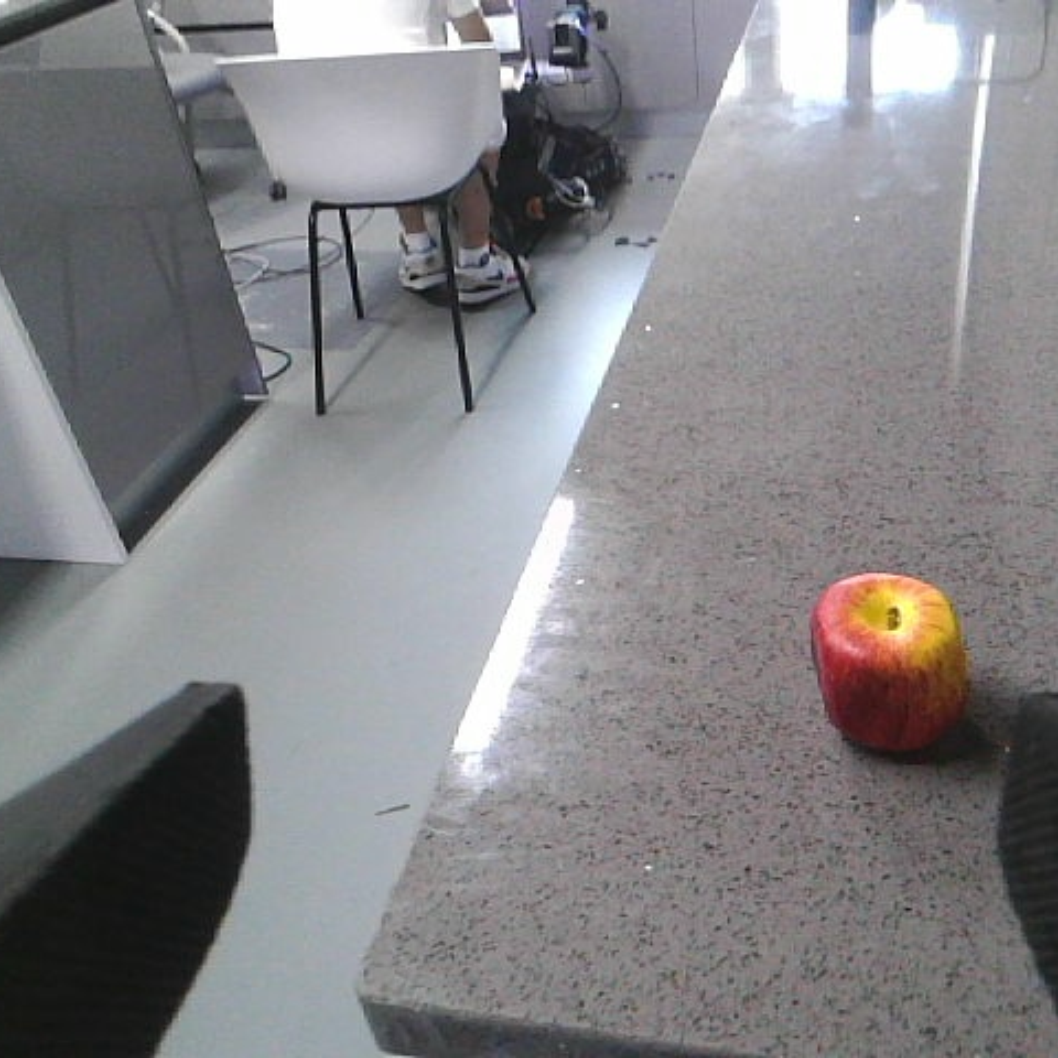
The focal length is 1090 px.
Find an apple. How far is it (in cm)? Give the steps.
Pixel: (887, 633)
Endpoints: (869, 574), (912, 747)
Apparent size = sqrt((912 - 869)**2 + (747 - 574)**2) = 178 px
Physical size ~ 7.6 cm
Distance from the camera = focal length * physical size / apparent size = 1090 * 7.6 / 178 = 46.5 cm
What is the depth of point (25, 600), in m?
1.989
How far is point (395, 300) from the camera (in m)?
2.919
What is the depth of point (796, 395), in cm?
74.7
